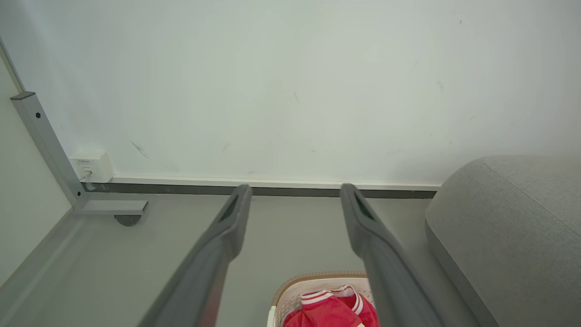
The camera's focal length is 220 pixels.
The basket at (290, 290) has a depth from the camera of 42 centimeters.
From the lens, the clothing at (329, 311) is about 39 centimeters away.
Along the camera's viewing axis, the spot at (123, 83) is 58 centimeters out.
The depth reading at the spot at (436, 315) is 5 centimeters.
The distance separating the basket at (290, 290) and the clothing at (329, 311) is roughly 8 centimeters.
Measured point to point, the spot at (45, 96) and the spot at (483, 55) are 124 centimeters apart.
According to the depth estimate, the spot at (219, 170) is 76 centimeters from the camera.
